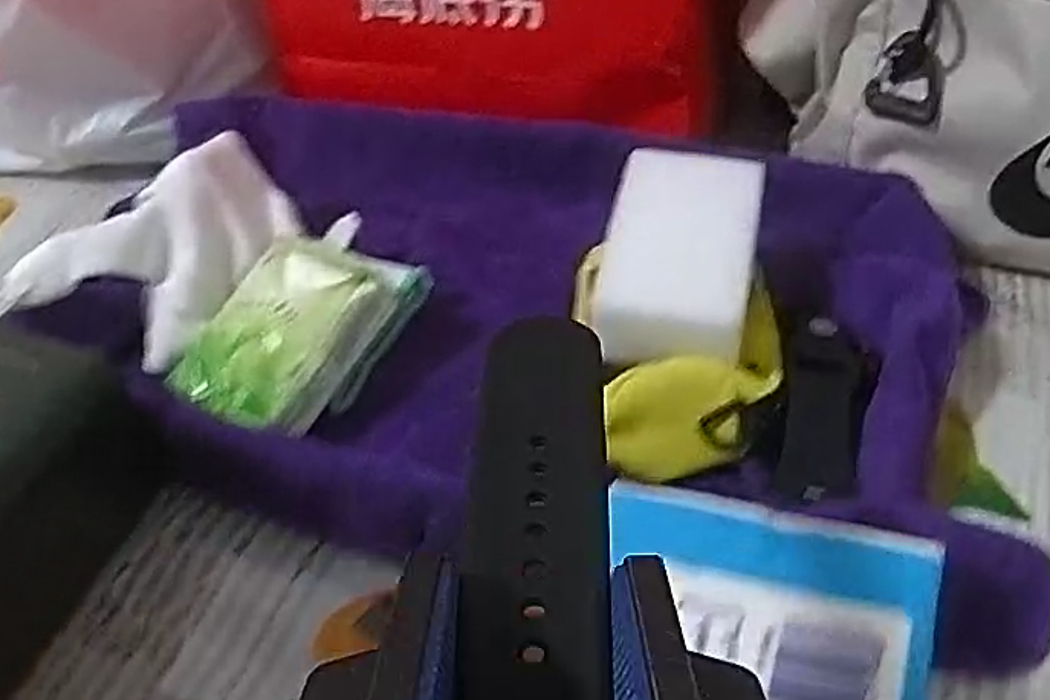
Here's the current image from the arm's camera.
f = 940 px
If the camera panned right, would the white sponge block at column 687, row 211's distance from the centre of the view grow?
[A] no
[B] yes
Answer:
A
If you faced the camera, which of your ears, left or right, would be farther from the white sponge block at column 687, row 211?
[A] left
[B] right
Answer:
B
